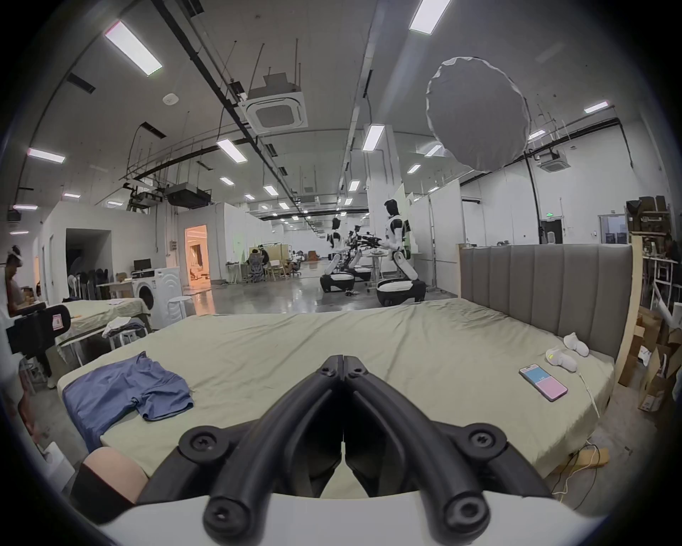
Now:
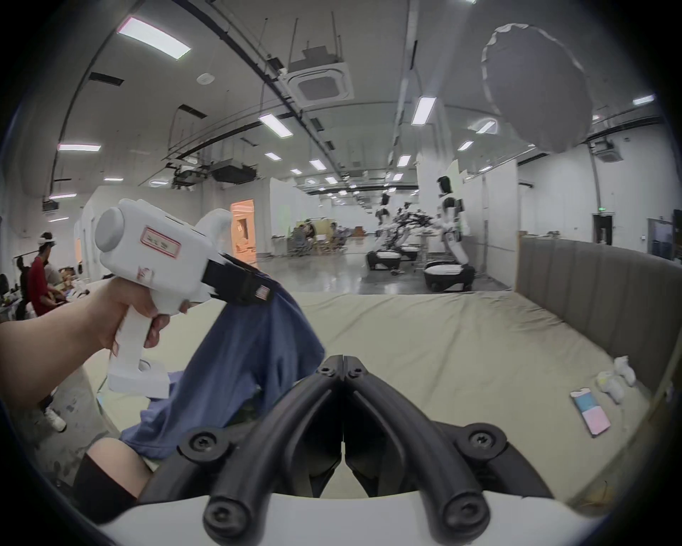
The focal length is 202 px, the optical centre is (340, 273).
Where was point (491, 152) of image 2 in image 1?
[438, 173]
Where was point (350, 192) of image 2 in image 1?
[302, 217]
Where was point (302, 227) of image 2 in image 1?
[256, 252]
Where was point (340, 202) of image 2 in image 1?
[292, 227]
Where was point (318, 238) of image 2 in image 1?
[272, 264]
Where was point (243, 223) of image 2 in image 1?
[196, 249]
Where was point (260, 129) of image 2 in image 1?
[216, 154]
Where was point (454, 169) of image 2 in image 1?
[401, 191]
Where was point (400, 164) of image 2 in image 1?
[350, 189]
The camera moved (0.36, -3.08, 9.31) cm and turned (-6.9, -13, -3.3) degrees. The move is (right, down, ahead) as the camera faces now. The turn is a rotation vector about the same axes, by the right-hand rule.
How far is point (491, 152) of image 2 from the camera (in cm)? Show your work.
Match in image 1: (438, 173)
Lens distortion: too large to triangulate
Depth by eye ≈ 674.8 cm
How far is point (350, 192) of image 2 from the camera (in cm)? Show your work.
Match in image 1: (302, 217)
Lens distortion: small
With the camera's turn undone = (302, 217) rotated by (6.9, 13, 3.3) degrees = (352, 190)
Shift in x = 352 - 350 = 2 px, too small to triangulate
Depth by eye ≈ 837.5 cm
